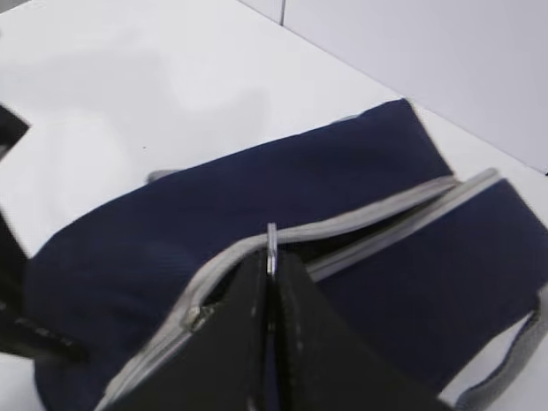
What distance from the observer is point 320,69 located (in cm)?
58.0

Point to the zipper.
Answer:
(378, 229)

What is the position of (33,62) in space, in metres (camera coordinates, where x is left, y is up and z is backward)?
(0.299, 0.178, -0.537)

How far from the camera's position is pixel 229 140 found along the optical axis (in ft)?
1.647

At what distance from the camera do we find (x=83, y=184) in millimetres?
450

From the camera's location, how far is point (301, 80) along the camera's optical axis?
566 mm

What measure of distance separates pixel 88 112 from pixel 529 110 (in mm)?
496

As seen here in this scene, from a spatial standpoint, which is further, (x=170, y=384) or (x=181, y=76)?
(x=181, y=76)

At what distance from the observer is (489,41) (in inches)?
18.07

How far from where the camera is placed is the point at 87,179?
0.453 metres

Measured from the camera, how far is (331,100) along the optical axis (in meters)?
0.550

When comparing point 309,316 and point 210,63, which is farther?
point 210,63

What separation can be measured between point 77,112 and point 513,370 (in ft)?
1.682

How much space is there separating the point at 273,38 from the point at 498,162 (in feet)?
1.108

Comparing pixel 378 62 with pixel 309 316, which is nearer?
pixel 309 316

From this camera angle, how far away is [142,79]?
0.540 metres

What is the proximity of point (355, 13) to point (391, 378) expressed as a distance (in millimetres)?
557

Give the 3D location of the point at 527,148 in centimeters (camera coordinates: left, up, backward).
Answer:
(-29.5, 6.6, -50.7)
